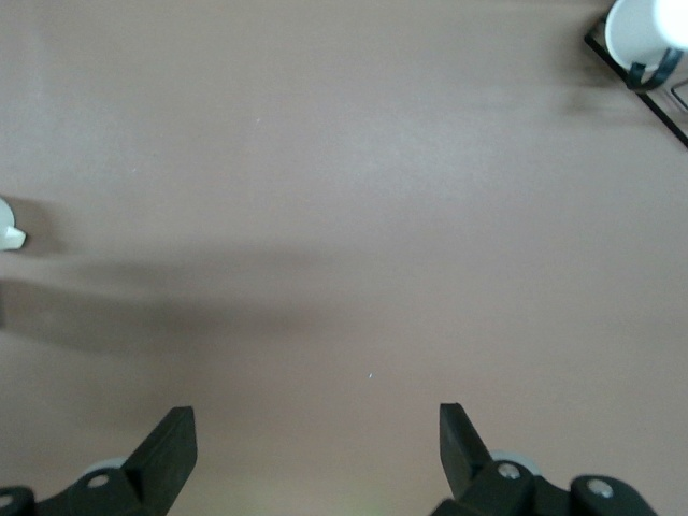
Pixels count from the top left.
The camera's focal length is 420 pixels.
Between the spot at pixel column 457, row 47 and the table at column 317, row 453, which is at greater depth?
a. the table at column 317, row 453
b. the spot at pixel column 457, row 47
a.

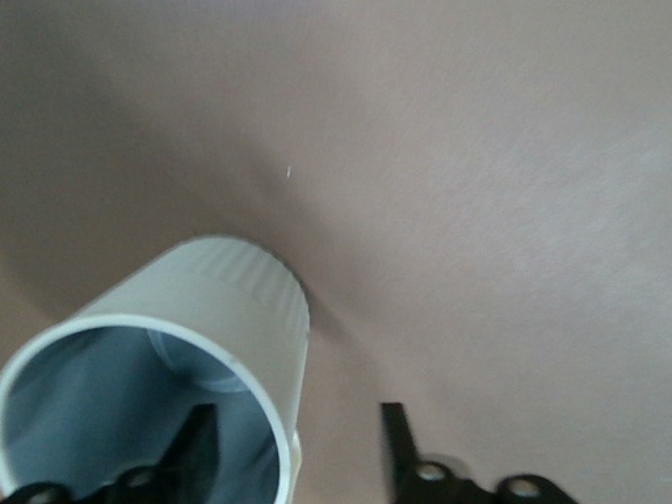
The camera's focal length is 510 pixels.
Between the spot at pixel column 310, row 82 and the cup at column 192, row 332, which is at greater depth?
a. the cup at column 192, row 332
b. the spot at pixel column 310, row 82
b.

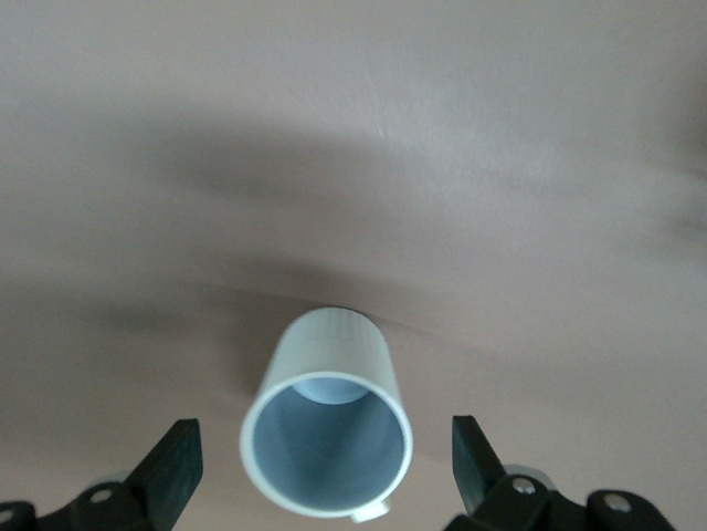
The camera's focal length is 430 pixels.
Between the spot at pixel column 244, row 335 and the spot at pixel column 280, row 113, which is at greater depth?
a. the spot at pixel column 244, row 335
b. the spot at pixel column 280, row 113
a.

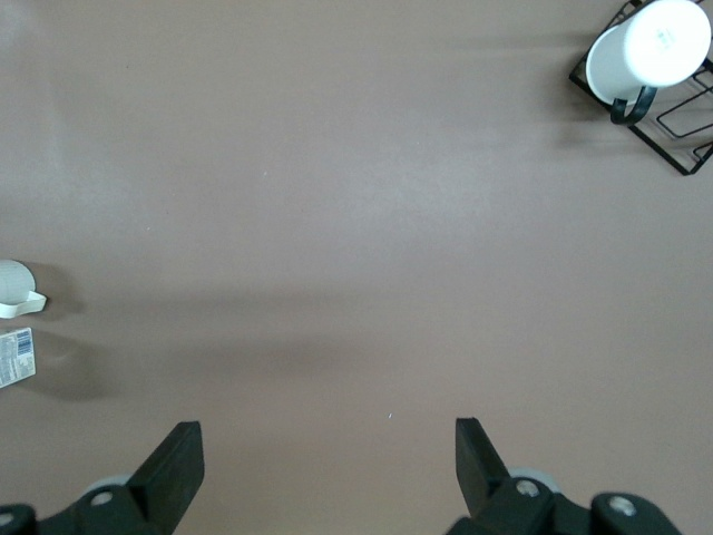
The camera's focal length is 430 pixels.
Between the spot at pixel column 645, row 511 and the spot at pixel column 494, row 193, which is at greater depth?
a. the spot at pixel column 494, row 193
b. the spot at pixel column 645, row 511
a.

